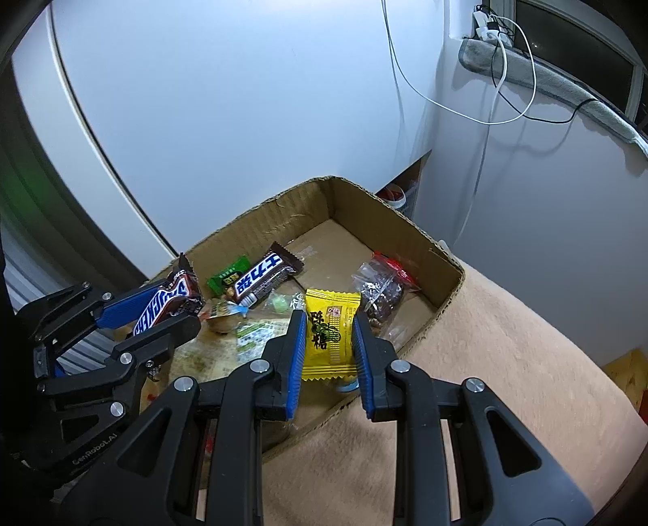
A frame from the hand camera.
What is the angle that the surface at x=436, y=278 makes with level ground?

about 86°

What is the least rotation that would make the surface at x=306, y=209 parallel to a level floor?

about 82°

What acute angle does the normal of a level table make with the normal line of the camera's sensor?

about 34°

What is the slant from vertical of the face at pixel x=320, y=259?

about 87°

